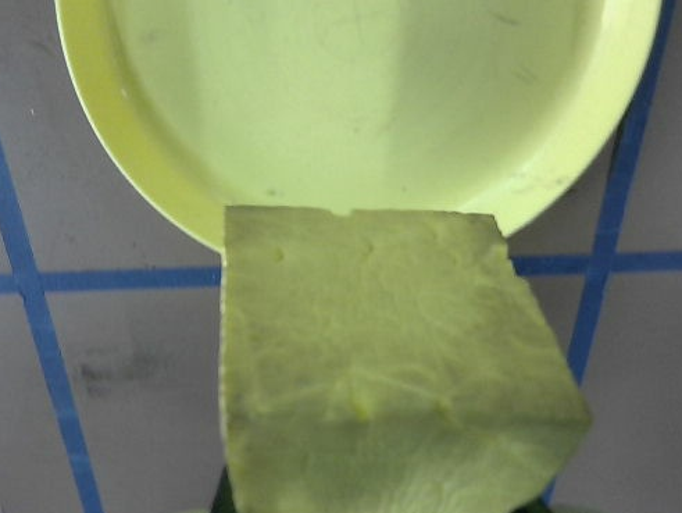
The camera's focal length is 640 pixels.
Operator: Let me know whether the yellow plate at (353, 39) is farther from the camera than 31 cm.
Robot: No.
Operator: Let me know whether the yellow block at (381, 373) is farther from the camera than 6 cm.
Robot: Yes.
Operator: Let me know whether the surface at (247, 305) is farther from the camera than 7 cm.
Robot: Yes.
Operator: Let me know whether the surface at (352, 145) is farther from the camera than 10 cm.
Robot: Yes.
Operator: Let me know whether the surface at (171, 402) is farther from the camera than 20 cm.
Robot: Yes.
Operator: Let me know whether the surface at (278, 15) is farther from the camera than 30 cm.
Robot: No.
